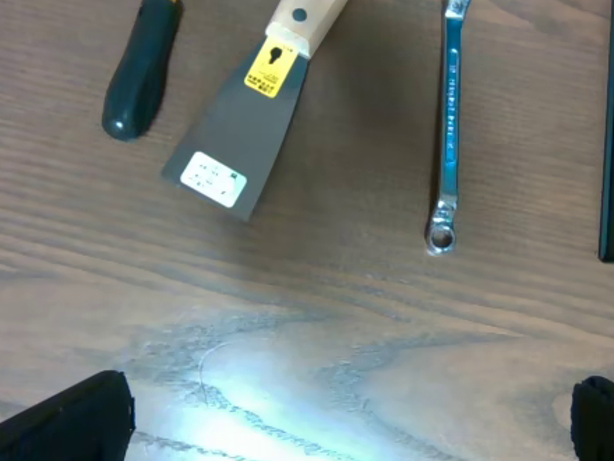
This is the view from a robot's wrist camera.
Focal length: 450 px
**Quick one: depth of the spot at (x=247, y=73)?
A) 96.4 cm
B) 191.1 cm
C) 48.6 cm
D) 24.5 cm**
D

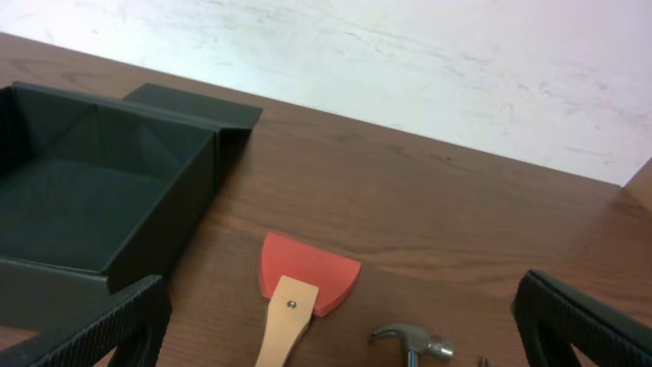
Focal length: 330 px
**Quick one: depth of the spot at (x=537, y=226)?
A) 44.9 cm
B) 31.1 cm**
A

